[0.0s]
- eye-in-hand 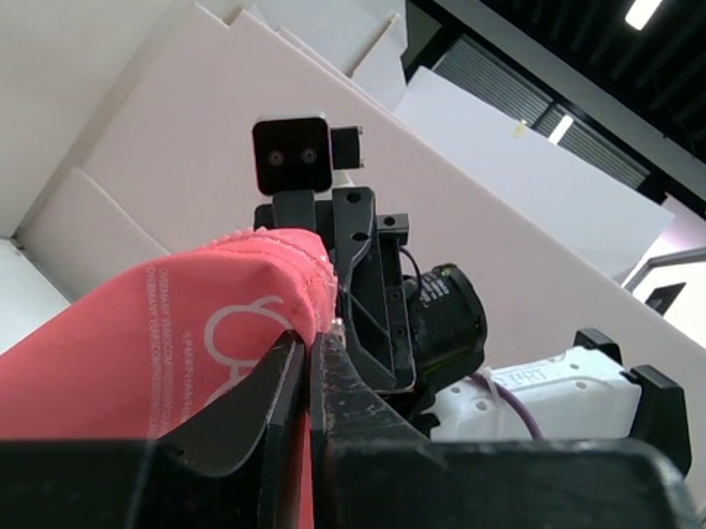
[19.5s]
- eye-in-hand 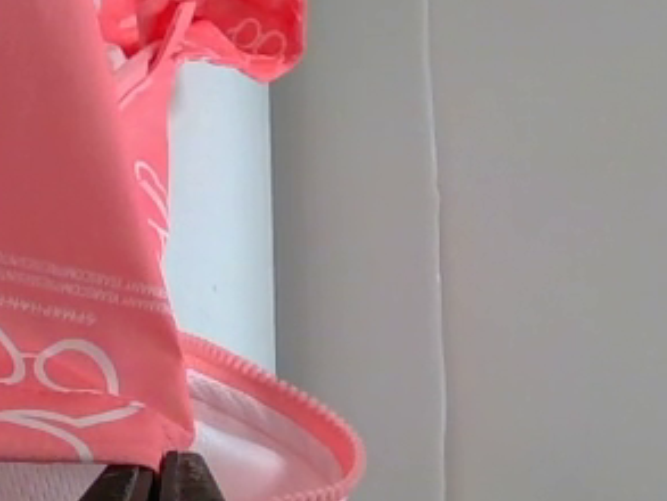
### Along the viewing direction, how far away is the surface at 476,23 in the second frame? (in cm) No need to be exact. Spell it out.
Eighty-seven centimetres

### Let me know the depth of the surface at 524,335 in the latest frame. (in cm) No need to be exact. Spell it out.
Eighty-one centimetres

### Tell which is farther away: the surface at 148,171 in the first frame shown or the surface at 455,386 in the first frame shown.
The surface at 148,171 in the first frame shown

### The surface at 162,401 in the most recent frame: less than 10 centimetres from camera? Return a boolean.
False

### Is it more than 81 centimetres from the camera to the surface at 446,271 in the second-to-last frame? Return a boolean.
False

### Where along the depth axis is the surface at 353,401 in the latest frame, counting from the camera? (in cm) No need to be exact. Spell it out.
Eighty-three centimetres

